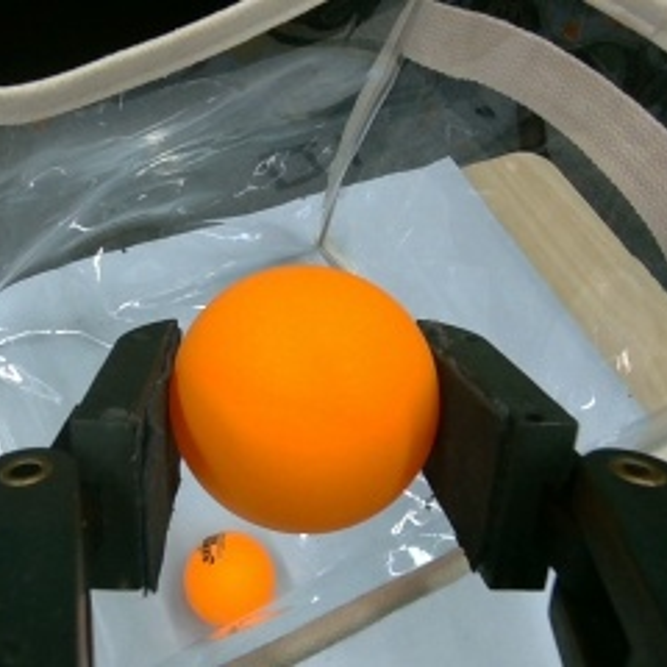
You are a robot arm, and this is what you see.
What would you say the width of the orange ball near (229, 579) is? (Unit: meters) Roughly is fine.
Best guess: 0.04 m.
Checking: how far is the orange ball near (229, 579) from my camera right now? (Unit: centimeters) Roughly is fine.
Maybe 25 cm.
